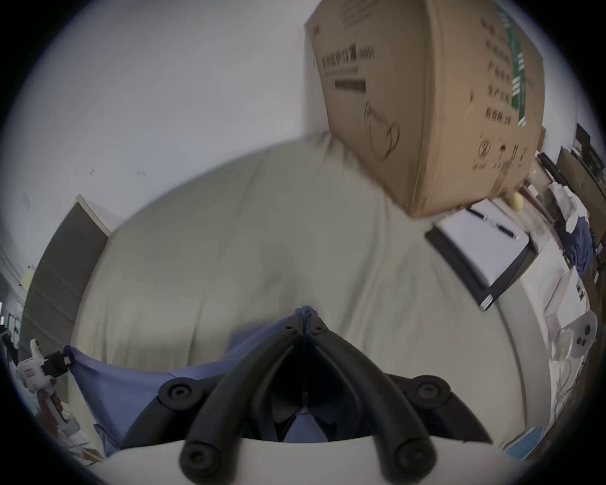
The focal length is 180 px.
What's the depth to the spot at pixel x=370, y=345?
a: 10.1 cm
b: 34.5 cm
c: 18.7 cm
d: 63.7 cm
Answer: c: 18.7 cm
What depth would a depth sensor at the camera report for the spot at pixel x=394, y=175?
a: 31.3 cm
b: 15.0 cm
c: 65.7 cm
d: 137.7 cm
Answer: a: 31.3 cm
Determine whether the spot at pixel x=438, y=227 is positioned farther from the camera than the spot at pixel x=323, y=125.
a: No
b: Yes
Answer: a: No
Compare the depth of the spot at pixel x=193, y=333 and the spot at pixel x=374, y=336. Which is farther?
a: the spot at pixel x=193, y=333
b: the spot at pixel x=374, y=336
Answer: a: the spot at pixel x=193, y=333
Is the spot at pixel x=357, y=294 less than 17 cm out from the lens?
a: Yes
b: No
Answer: b: No
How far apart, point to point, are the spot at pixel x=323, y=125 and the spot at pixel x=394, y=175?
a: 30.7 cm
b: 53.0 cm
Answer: b: 53.0 cm
